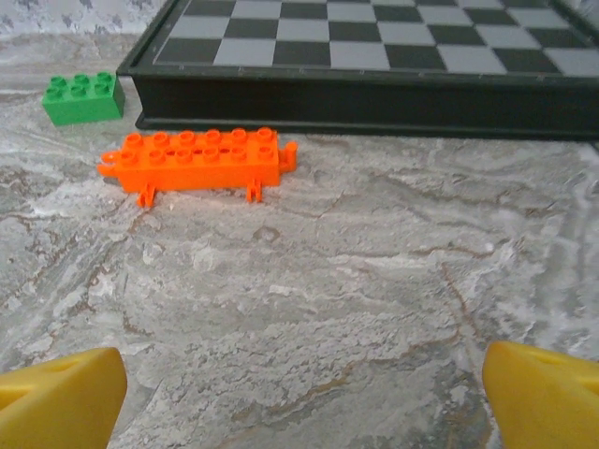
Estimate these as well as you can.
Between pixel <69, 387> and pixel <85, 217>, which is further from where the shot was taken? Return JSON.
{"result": "pixel <85, 217>"}
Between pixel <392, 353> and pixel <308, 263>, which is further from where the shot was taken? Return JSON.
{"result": "pixel <308, 263>"}
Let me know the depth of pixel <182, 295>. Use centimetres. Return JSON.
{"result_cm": 18.1}
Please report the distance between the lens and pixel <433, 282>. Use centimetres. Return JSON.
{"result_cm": 18.7}
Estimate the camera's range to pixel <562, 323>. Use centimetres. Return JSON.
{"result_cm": 17.4}
